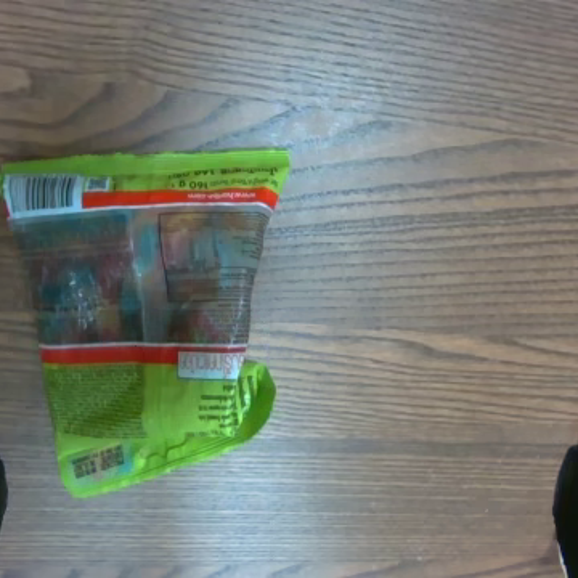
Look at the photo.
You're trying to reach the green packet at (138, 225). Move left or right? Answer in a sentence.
To bring the tool in line with the green packet at (138, 225), nudge it left.
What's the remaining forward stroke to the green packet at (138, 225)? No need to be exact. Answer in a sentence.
The fingertips would draw even with the green packet at (138, 225) after a forward move of 0.16 m.
